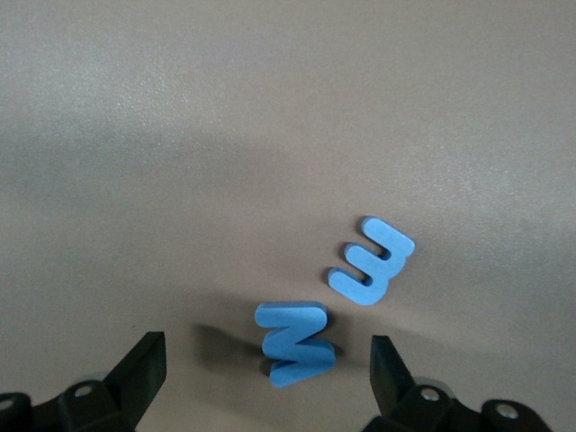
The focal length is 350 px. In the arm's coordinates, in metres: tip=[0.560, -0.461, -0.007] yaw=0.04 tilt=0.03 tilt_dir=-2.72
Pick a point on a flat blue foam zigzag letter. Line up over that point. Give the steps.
Flat blue foam zigzag letter: at (294, 344)
Spot straight below the gripper: (268, 351)
Error right in the picture: about 0.012 m
Error up in the picture: about 0.007 m
Picture right, in the arm's axes = (cos(yaw), sin(yaw)) = (cos(0.04), sin(0.04)) = (0.999, 0.040)
Picture up, in the arm's axes = (-sin(yaw), cos(yaw)) = (-0.040, 0.999)
Move = error right * picture right + error up * picture up = 0.012 * (0.999, 0.040) + 0.007 * (-0.040, 0.999) = (0.012, 0.007) m
Target = tip + move = (0.560, -0.461) + (0.012, 0.007) = (0.572, -0.454) m
Length of the move = sqrt(0.012^2 + 0.007^2) = 0.014 m
Lined up to begin with (within 0.02 m)? 0.014 < 0.02, so yes
